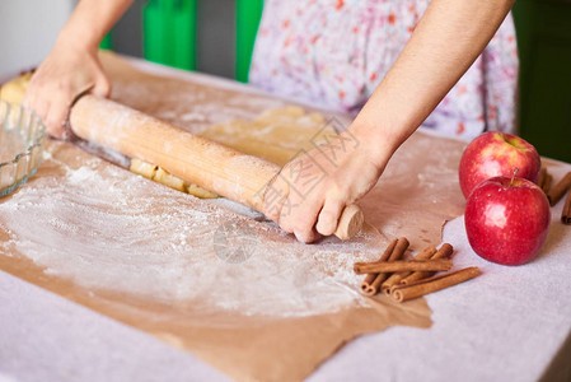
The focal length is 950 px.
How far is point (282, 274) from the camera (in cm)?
83.0
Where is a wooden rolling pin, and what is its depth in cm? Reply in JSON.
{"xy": [185, 155], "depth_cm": 97.7}
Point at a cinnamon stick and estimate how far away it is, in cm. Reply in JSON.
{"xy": [402, 266], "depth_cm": 82.9}
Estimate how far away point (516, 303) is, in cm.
80.7
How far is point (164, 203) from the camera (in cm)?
94.2
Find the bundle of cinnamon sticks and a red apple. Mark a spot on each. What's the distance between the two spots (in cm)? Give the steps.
Bundle of cinnamon sticks: at (411, 271), depth: about 83.5 cm
Red apple: at (506, 219), depth: about 84.8 cm
Difference across the image: about 9.8 cm
Depth difference = 84.8 - 83.5 = 1.3 cm
Distance = sqrt(difference across the image^2 + depth difference^2) = sqrt(9.8^2 + 1.3^2) = 9.9 cm
